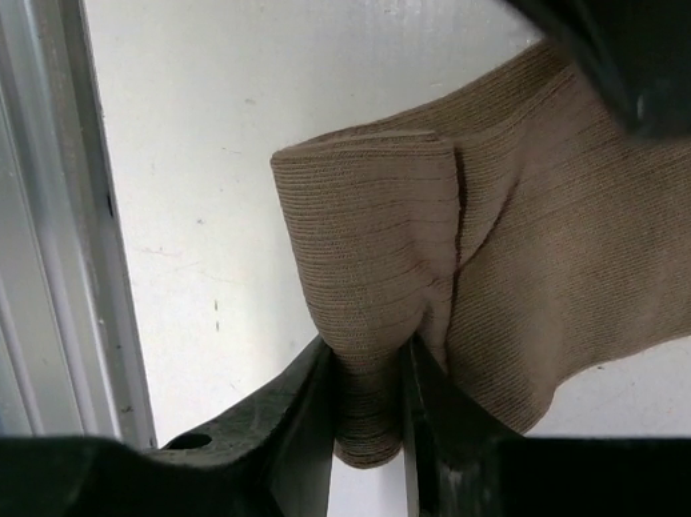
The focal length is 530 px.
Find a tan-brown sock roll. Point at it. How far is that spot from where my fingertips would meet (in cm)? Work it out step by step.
Where the fingertips would meet: pixel (369, 342), depth ≈ 14.9 cm
Tan-brown sock roll: pixel (491, 220), depth ≈ 12.9 cm
Forward = object depth - fingertip depth = 12.9 - 14.9 = -2.0 cm
Right of the fingertips ≈ 3.1 cm
Down from the fingertips ≈ -3.2 cm
Straight-line distance = sqrt(forward^2 + right^2 + down^2) = sqrt((-2.0)^2 + 3.1^2 + (-3.2)^2) = 4.9 cm
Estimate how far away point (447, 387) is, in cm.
10.1
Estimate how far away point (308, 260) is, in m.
0.118
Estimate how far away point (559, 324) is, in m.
0.137
